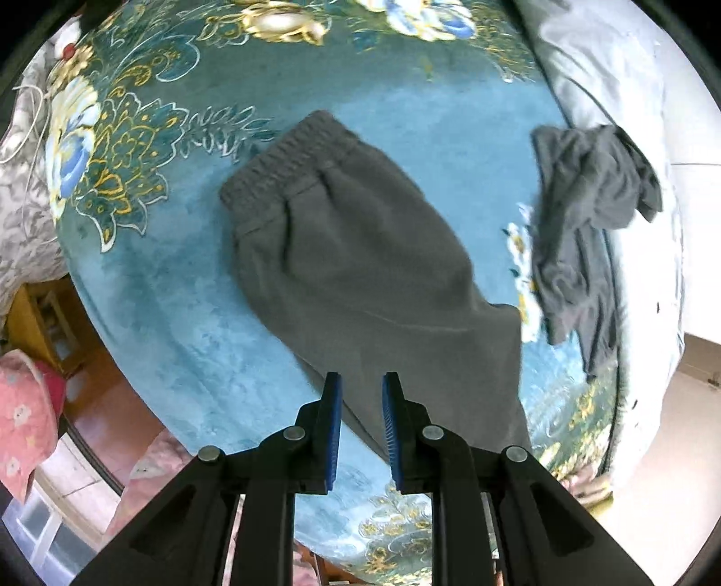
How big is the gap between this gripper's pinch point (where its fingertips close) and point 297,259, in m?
0.112

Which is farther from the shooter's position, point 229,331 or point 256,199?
point 229,331

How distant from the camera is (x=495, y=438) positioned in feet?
1.029

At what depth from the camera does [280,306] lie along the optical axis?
0.708 ft

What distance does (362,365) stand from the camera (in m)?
0.245

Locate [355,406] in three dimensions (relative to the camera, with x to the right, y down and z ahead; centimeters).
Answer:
(-0.4, 9.6, 25.6)

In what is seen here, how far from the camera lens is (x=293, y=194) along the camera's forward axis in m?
0.183

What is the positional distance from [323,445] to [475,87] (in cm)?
42.5

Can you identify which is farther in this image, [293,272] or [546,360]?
[546,360]

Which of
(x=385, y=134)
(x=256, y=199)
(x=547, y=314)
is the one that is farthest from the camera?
(x=547, y=314)

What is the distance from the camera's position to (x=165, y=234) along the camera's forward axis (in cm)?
19.9

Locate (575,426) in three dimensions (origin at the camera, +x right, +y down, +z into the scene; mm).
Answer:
(485, 267, 432)

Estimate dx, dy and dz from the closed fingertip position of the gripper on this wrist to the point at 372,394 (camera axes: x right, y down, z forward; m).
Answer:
(0.013, 0.049, 0.126)

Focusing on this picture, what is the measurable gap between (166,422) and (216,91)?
0.350m

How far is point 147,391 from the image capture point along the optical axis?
210 millimetres

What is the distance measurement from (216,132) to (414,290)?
0.242 metres

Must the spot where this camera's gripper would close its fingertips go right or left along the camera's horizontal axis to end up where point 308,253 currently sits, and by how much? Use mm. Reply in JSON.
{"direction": "left", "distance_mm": 38}

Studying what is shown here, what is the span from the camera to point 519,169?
29.7 cm

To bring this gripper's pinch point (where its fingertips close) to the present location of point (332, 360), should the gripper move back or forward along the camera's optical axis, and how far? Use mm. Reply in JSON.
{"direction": "forward", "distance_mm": 107}

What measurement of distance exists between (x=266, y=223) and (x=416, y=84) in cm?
25.1

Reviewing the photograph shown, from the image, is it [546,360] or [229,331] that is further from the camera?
[546,360]

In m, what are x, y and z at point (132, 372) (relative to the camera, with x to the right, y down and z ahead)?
(-0.230, 0.066, 0.202)

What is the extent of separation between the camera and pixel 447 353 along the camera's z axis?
265 mm

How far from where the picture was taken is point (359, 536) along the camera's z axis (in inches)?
12.54

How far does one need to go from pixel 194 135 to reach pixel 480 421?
450 millimetres

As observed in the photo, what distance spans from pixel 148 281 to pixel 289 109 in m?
0.214

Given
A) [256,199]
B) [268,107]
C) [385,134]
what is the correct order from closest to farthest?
[256,199] → [268,107] → [385,134]
